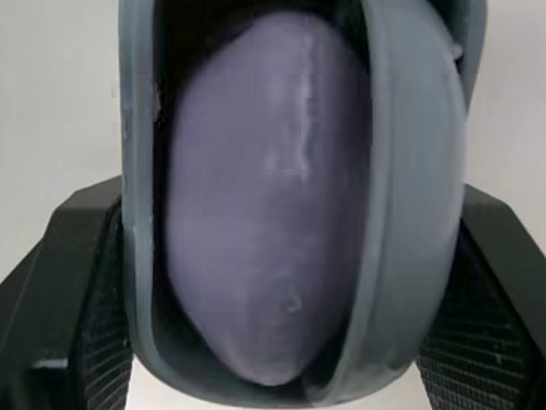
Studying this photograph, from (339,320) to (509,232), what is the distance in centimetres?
2.3

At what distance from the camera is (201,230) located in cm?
6.3

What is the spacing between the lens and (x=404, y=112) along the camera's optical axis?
57 mm

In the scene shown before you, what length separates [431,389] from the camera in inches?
3.22

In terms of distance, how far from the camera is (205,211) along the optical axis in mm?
62

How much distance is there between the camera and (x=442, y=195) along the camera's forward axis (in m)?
0.06

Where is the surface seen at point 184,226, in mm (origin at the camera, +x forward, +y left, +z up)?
(64, 10, -2)

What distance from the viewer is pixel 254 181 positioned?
0.06 metres

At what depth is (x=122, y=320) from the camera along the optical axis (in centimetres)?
7.1

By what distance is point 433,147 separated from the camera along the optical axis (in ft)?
0.20

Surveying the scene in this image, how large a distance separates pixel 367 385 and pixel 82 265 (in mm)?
35

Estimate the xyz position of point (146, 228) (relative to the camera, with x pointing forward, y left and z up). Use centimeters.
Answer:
(6.7, 1.5, -0.3)

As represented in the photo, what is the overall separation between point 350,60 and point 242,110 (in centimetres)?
1.2

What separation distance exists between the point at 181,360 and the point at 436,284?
0.105ft

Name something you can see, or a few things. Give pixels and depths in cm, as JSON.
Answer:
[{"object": "soap case", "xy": [295, 147], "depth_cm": 5.7}, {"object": "grey lid", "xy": [407, 181], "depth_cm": 5.9}]
